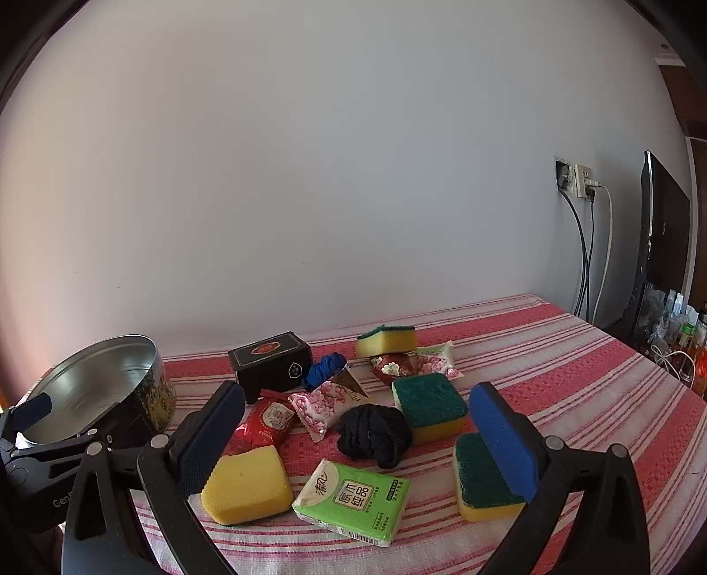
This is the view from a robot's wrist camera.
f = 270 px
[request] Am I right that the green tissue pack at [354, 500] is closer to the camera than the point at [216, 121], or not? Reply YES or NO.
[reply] YES
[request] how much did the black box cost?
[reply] Can't tell, the photo doesn't show what it cost.
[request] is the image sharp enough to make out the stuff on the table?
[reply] Yes, it's reasonably sharp and evenly lit, so the items on the table are easy to make out.
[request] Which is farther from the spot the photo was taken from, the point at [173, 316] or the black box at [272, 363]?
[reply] the point at [173, 316]
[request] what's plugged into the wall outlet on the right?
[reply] A few cables, black and white, are plugged into it and hang down the wall.
